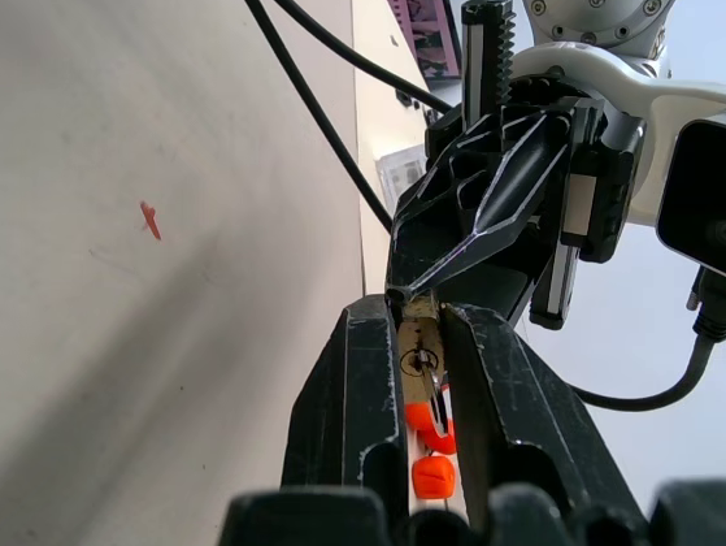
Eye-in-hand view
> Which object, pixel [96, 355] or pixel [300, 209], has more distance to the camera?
pixel [300, 209]
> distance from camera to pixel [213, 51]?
approximately 26.9 cm
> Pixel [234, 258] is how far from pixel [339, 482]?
approximately 19.9 cm
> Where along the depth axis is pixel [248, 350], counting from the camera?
approximately 24.2 cm
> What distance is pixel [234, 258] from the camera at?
approximately 24.7 cm
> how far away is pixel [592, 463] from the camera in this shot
approximately 6.0 cm
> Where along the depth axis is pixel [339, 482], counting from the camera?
approximately 6.0 cm
